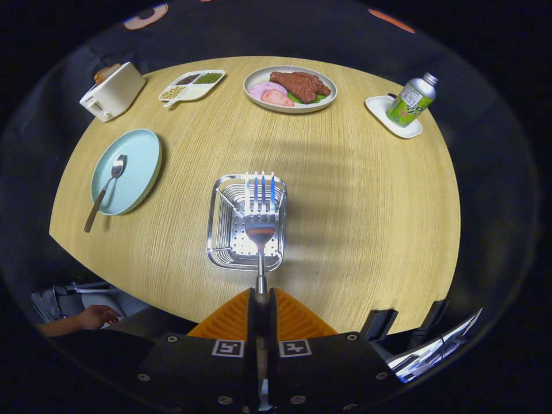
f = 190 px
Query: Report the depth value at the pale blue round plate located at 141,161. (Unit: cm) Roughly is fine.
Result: 30
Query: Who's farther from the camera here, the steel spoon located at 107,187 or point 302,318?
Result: steel spoon located at 107,187
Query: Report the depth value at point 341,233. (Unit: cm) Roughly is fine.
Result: 27
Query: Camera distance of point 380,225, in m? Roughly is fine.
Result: 0.27
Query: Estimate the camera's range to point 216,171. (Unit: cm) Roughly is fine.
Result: 30
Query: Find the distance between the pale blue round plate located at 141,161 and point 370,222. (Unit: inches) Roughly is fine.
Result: 17
